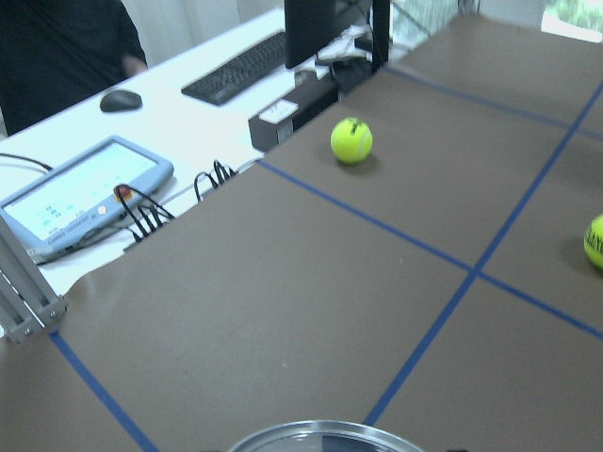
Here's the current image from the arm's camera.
(1) what depth is pixel [500, 367] at
(Unit: centimetres)
Solution: 46.5
(2) the depth at pixel [160, 200], in centimetres?
Solution: 86.6
(3) Note to self: check how much farther pixel [346, 85] is from the camera than pixel [490, 220]. (Unit: centimetres)
Solution: 42.7
